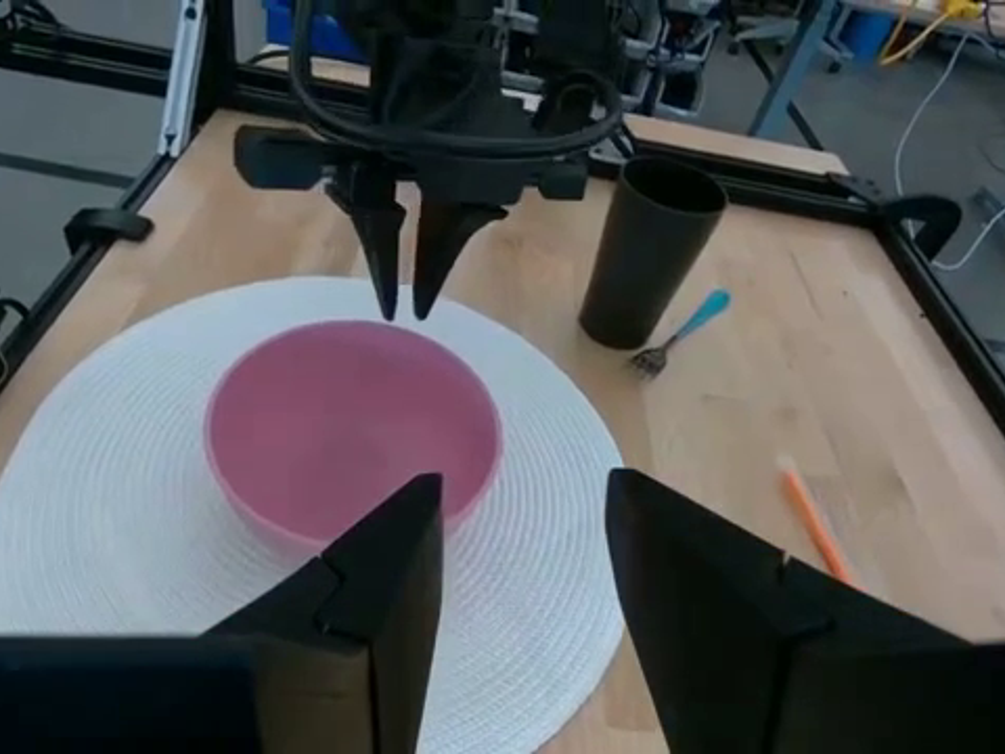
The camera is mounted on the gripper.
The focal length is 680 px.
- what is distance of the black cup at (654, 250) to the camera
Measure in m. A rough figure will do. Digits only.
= 0.46
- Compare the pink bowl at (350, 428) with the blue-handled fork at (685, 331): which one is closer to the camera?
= pink bowl
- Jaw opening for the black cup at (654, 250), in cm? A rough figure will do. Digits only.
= 7
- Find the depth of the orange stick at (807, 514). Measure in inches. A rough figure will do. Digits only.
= 17
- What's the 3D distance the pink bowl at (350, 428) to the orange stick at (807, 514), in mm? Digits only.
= 300
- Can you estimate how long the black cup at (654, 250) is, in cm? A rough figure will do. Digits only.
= 14
